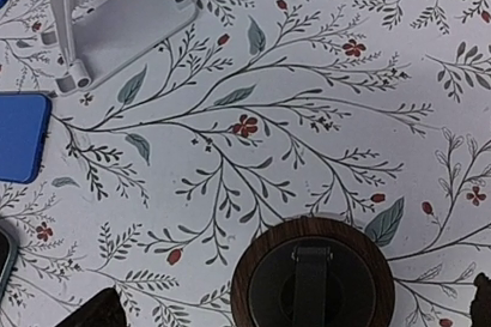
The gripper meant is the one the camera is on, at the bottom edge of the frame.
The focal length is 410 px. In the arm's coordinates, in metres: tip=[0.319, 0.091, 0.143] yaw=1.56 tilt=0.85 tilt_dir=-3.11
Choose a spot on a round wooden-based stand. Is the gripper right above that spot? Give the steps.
Round wooden-based stand: at (311, 283)
Spot straight below the gripper: (311, 292)
Error right in the picture ≈ 0.000 m
Error up in the picture ≈ 0.005 m
Picture right, in the arm's axes = (cos(yaw), sin(yaw)) = (cos(1.56), sin(1.56)) = (0.011, 1.000)
Picture up, in the arm's axes = (-sin(yaw), cos(yaw)) = (-1.000, 0.011)
Move = error right × picture right + error up × picture up = 0.000 × (0.011, 1.000) + 0.005 × (-1.000, 0.011) = (-0.005, 0.000) m
Goal = tip + move = (0.319, 0.091) + (-0.005, 0.000) = (0.314, 0.091) m
Distance to move = √((-0.005)² + 0.000²) = 0.005 m
Lined up (within 0.02 m)? 0.005 < 0.02, so yes
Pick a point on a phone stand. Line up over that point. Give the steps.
Phone stand: at (128, 25)
Spot straight below the gripper: (311, 292)
Error right in the picture ≈ -0.134 m
Error up in the picture ≈ 0.188 m
Picture right, in the arm's axes = (cos(yaw), sin(yaw)) = (cos(1.56), sin(1.56)) = (0.011, 1.000)
Picture up, in the arm's axes = (-sin(yaw), cos(yaw)) = (-1.000, 0.011)
Move = error right × picture right + error up × picture up = -0.134 × (0.011, 1.000) + 0.188 × (-1.000, 0.011) = (-0.189, -0.132) m
Goal = tip + move = (0.319, 0.091) + (-0.189, -0.132) = (0.130, -0.041) m
Distance to move = √((-0.189)² + (-0.132)²) = 0.231 m
Lined up before the move (within 0.02 m)? 0.231 ≥ 0.02, so no
